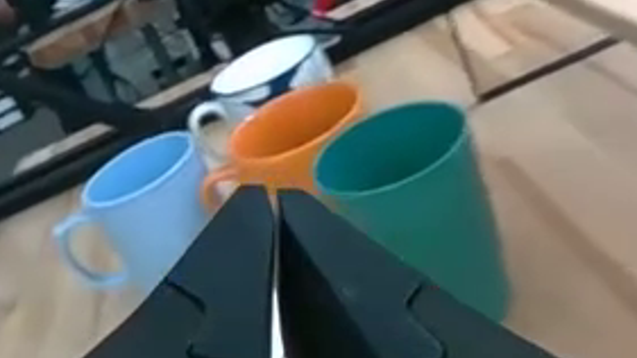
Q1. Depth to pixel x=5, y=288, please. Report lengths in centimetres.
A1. 64.6cm

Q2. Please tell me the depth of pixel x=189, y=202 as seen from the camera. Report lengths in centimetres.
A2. 48.6cm

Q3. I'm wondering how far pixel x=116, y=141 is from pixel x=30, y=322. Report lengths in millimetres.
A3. 276mm

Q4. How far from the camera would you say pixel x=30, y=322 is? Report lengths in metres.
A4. 0.575m

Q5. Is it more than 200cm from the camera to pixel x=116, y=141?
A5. No

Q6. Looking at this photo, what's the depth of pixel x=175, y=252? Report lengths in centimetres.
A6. 49.3cm

